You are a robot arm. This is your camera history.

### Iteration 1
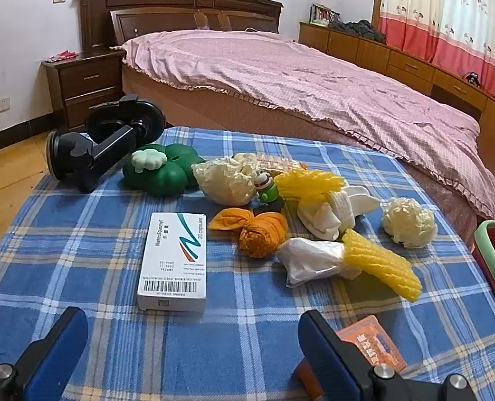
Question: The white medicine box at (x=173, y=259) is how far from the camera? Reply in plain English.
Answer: 21.3 centimeters or so.


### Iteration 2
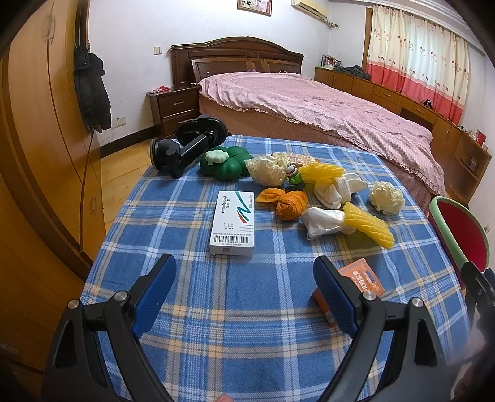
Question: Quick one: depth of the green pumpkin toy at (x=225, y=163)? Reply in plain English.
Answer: 30.2 centimeters or so.

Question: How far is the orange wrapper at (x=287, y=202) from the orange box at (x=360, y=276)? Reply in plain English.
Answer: 13.0 centimeters or so.

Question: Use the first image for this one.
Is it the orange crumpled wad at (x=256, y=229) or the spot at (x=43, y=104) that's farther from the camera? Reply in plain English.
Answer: My answer is the spot at (x=43, y=104).

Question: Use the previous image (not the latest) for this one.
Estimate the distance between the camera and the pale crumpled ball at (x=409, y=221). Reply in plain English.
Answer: 27.6 centimeters from the camera.

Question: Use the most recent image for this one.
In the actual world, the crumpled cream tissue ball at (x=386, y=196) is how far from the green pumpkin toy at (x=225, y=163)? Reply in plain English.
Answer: I'd say 26.8 centimeters.

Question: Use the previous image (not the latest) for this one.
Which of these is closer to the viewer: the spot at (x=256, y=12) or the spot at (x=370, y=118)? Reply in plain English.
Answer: The spot at (x=370, y=118) is closest.

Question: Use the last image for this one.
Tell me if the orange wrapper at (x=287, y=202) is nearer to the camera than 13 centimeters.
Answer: no

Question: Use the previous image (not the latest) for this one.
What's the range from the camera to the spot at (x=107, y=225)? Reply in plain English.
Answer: Approximately 25.7 centimeters.

